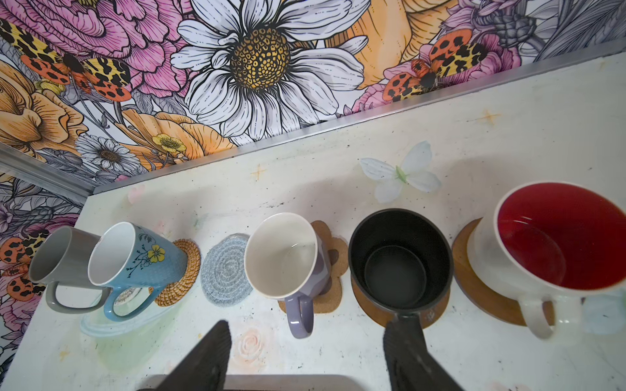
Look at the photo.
1. Fingertip proximity: the light blue cup at (135,258) or the grey cup at (66,273)?
Closest is the light blue cup.
2. Find the left/right offset of the bare grey woven coaster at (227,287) relative to the tips of the gripper.
I'd say 120 mm to the left.
3. What's the along-axis gap between the gripper tips and the bare grey woven coaster?
Still 191 mm.
